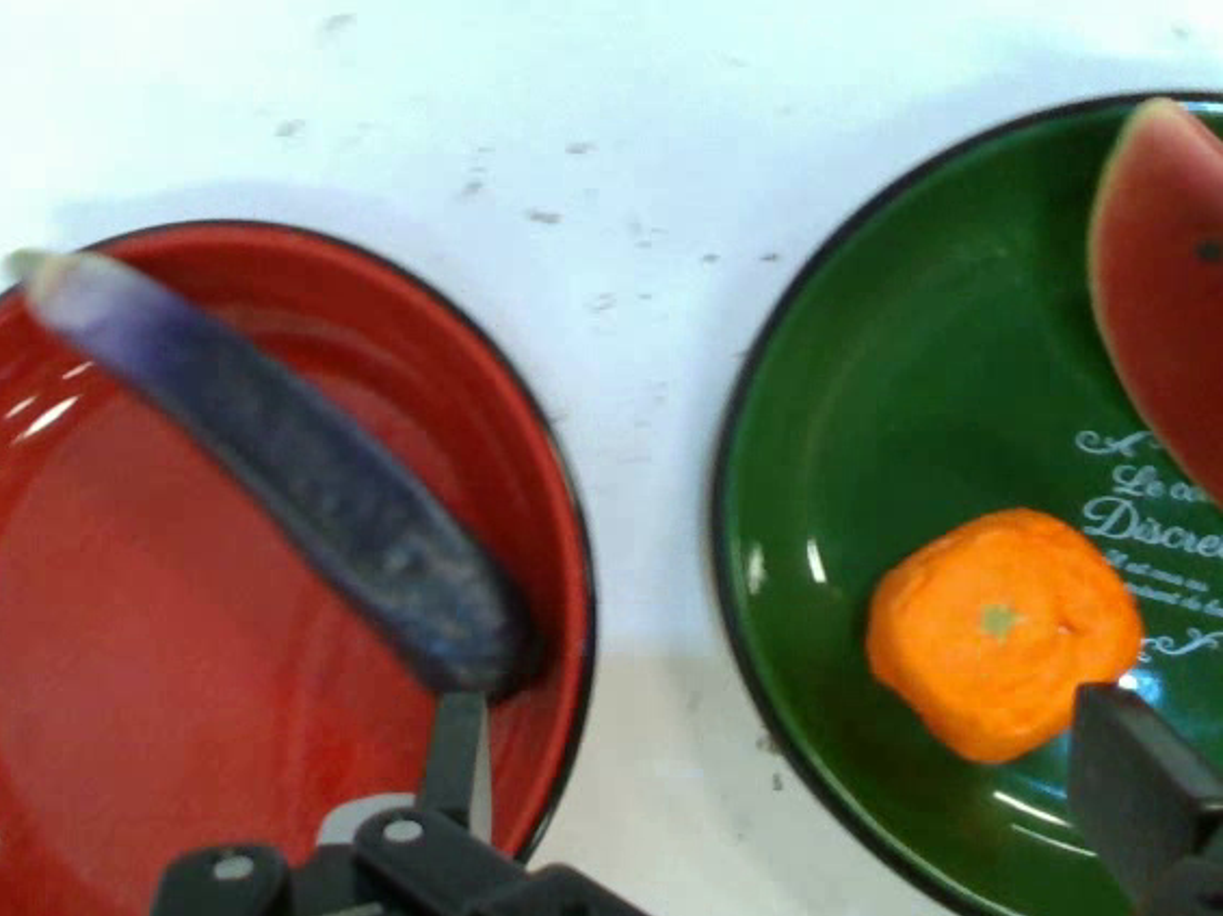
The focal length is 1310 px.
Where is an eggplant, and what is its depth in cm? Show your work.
Position in the image: (306, 490)
Edge pixels: (73, 252), (519, 675)
Span in pixels = √((519 - 73)² + (675 - 252)²) = 615 px
True span ≈ 18.2 cm
Distance from the camera = focal length · true span / span in pixels = 1310 · 18.2 / 615 = 38.8 cm
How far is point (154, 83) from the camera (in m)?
0.449
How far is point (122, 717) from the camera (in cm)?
41.2
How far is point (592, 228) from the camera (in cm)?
40.5
